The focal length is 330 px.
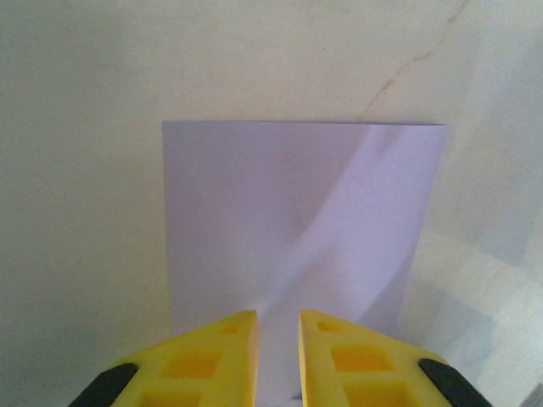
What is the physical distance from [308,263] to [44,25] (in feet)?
0.285

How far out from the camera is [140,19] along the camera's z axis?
60 millimetres

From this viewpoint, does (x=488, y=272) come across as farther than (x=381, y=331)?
Yes

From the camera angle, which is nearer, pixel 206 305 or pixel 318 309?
pixel 206 305

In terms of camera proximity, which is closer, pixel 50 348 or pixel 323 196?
pixel 50 348

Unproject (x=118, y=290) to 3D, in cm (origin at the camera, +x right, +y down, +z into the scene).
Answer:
(-3.5, 2.0, 7.5)

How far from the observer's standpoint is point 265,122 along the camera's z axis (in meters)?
0.082

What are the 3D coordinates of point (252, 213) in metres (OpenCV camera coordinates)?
(-0.005, 0.003, 0.089)

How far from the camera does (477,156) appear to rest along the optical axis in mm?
144

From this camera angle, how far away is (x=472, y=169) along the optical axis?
145 mm

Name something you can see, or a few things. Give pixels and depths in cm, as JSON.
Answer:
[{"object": "sheet", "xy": [297, 204], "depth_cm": 9.6}]

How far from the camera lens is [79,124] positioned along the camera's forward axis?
6.1 cm

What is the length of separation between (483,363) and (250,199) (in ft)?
0.876

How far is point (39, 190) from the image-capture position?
0.061 metres

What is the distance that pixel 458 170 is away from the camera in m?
0.139

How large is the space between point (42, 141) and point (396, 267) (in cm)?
12.7

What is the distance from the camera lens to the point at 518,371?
1.082 feet

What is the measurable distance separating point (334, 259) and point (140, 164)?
0.234 ft
